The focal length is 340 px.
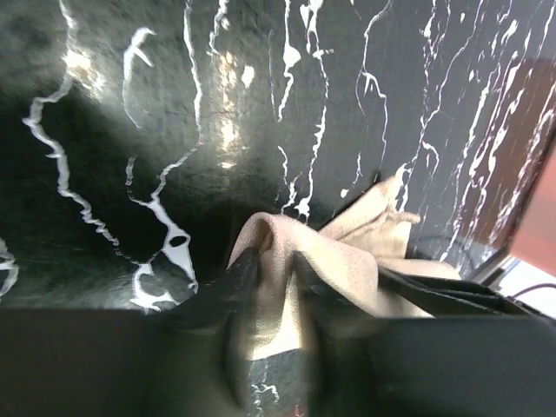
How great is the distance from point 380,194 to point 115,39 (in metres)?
0.166

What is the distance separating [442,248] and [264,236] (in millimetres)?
256

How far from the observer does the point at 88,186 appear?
10.0cm

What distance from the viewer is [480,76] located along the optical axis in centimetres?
24.4

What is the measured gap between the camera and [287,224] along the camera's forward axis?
0.150m

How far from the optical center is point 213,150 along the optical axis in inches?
4.85

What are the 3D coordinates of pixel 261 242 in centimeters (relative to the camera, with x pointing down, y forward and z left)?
(1.4, 14.9, 0.8)

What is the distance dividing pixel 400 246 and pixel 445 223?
9.6cm

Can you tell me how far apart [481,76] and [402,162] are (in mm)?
99

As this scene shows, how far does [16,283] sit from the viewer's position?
98mm

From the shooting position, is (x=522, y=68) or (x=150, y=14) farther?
(x=522, y=68)

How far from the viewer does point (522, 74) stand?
297 mm

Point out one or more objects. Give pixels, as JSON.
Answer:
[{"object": "napkin", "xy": [287, 261]}]

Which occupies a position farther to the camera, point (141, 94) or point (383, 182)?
point (383, 182)

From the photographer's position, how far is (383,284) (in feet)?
0.684

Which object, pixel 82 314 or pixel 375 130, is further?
pixel 375 130

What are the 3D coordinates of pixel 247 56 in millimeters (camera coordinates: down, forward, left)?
(-54, 117, 11)

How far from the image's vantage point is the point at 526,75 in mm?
303
